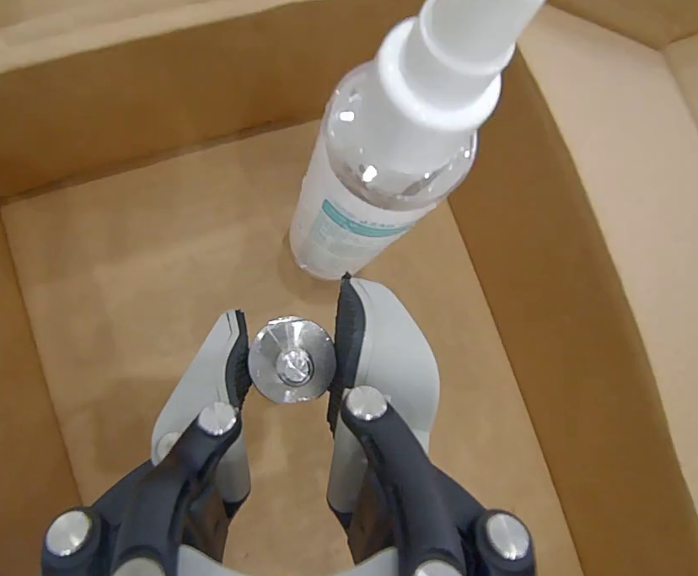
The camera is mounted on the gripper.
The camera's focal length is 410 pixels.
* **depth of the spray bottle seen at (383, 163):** 3.8 inches.
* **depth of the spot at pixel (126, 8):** 5.0 inches.
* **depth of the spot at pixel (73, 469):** 5.9 inches.
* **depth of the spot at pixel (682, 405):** 5.9 inches.
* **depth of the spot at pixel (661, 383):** 5.7 inches.
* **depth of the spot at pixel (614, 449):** 6.4 inches.
